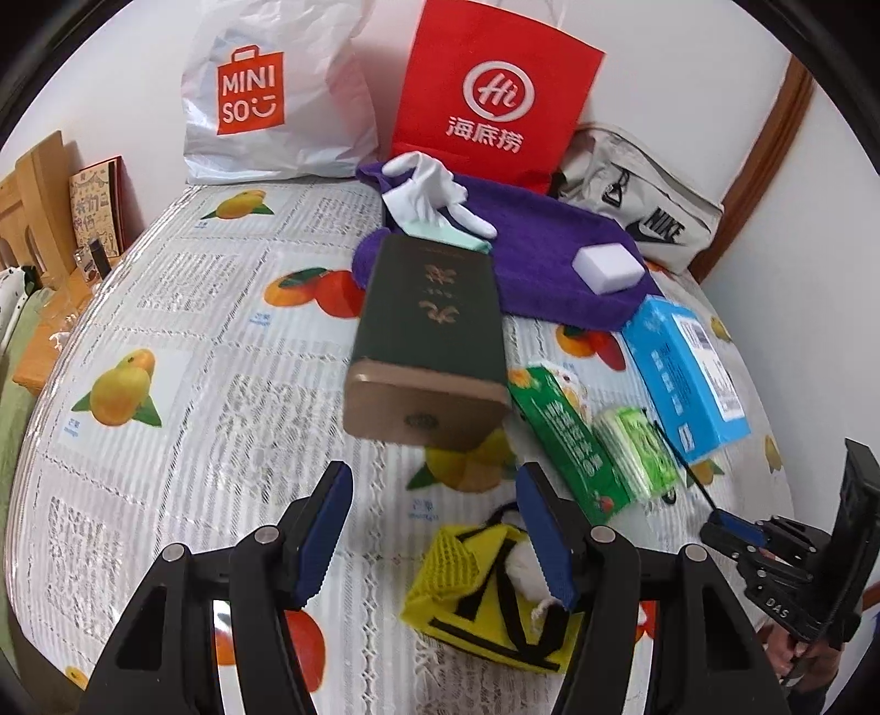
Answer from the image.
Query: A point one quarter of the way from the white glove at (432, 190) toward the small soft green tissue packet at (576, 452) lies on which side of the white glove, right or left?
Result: Right.
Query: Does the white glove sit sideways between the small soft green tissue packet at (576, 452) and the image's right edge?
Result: No.
